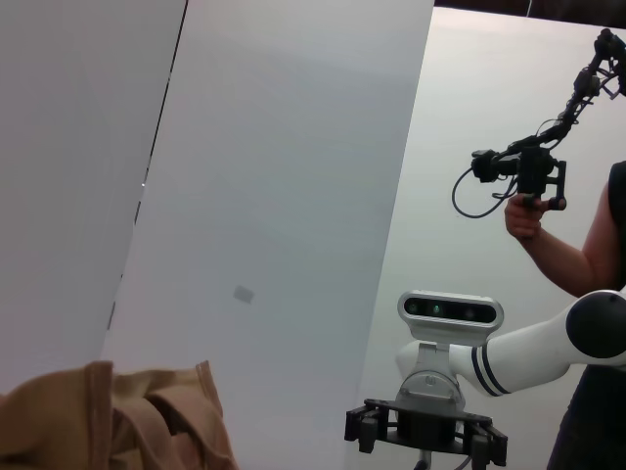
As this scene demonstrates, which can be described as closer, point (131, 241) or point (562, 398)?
point (131, 241)

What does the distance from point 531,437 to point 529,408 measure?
86 millimetres

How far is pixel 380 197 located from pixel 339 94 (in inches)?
7.20

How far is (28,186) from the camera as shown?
2.422 feet

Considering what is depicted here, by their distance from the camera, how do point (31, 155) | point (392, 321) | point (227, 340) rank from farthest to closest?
point (392, 321)
point (227, 340)
point (31, 155)

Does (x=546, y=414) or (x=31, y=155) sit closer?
(x=31, y=155)

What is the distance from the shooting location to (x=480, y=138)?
6.513ft

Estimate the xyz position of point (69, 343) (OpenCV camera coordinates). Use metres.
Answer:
(-0.345, 0.154, 0.877)

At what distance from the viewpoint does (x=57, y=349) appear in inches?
33.46

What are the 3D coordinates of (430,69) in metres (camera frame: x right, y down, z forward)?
(0.424, -0.575, 2.043)

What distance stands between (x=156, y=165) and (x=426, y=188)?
3.817 feet

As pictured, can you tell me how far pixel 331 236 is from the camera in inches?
37.20

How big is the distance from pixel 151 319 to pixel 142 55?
0.42 m

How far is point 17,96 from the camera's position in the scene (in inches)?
27.31

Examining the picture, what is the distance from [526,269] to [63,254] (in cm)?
146.8

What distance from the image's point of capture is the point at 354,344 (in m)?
0.92

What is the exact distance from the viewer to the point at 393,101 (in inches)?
37.92

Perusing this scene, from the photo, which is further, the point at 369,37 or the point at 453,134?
the point at 453,134

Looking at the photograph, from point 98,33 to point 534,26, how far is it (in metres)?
1.66

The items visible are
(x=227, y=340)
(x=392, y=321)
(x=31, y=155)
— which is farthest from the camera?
(x=392, y=321)

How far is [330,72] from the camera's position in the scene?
97.9 cm

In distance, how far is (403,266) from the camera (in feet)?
6.29

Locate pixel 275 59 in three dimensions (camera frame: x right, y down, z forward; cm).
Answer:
(-5.2, -29.6, 99.3)
